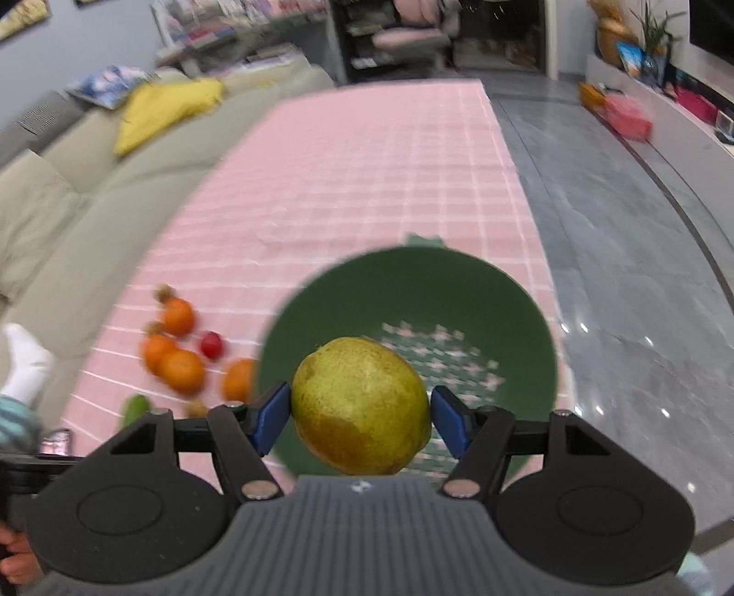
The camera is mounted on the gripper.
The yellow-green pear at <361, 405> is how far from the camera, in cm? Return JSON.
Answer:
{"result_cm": 11.1}
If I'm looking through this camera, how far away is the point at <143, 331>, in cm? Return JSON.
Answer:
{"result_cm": 38.4}
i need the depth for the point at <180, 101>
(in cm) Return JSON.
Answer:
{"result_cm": 101.3}
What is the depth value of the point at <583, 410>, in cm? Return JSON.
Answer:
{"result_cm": 59.6}
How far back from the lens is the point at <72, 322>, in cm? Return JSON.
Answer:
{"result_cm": 44.6}
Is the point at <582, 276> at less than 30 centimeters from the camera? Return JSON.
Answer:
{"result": false}
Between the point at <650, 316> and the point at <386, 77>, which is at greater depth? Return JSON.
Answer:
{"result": "point at <386, 77>"}
